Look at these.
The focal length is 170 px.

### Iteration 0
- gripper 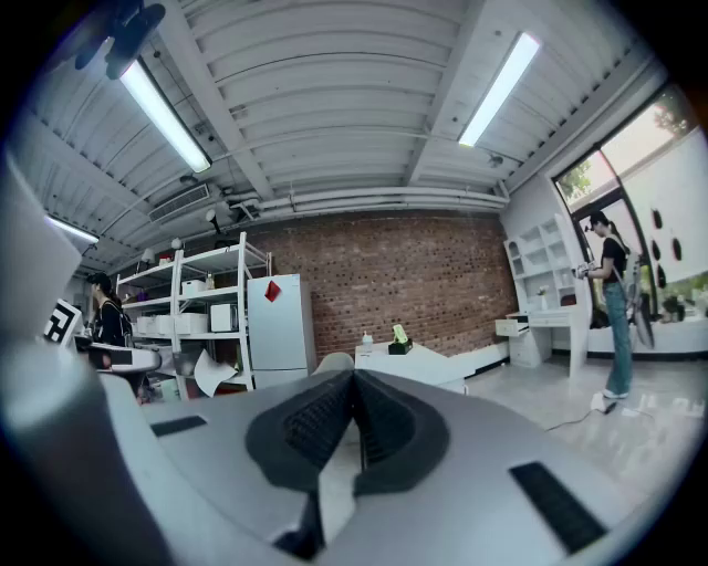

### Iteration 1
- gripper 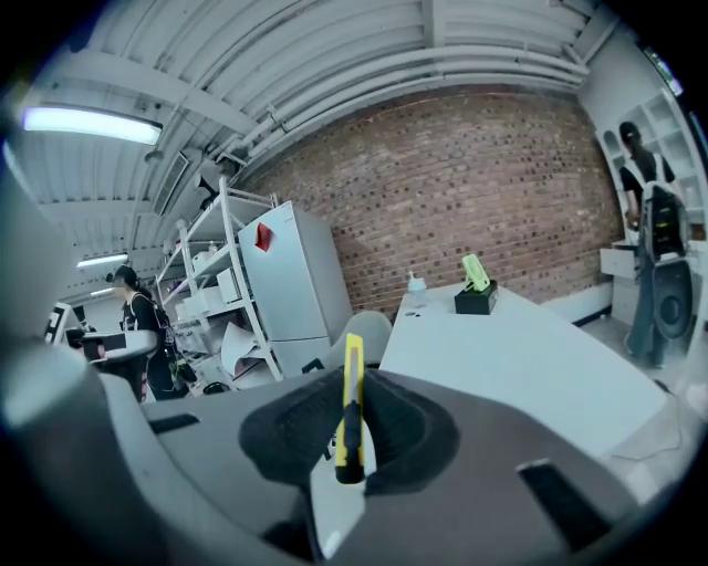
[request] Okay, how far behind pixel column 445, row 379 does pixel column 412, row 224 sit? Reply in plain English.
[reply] The depth offset of pixel column 412, row 224 relative to pixel column 445, row 379 is 0.94 m.
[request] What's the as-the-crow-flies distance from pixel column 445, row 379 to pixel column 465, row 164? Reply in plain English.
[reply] From pixel column 445, row 379 to pixel column 465, row 164 it is 1.56 m.
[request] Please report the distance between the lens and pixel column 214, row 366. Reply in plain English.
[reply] From the viewpoint of this photo, pixel column 214, row 366 is 1.49 m away.
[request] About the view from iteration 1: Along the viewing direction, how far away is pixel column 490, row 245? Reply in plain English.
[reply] Pixel column 490, row 245 sits 1.11 m from the camera.
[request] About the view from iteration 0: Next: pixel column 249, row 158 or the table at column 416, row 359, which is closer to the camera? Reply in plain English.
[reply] In the depth comparison of pixel column 249, row 158 and the table at column 416, row 359, the closer one is the table at column 416, row 359.
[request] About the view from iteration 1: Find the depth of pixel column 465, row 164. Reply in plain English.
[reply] Pixel column 465, row 164 has a depth from the camera of 1.04 m.
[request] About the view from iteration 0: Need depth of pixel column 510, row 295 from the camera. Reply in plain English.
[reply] The camera's distance to pixel column 510, row 295 comes out to 2.19 m.
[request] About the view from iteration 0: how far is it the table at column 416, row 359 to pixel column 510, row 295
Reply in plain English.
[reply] The vector from the table at column 416, row 359 to pixel column 510, row 295 has a length of 2.44 m.
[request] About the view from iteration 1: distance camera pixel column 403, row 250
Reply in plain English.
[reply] The camera is separated from pixel column 403, row 250 by 1.34 m.
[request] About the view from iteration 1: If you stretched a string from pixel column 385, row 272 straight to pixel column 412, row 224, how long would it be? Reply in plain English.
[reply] The straight-line distance between pixel column 385, row 272 and pixel column 412, row 224 is 0.45 m.
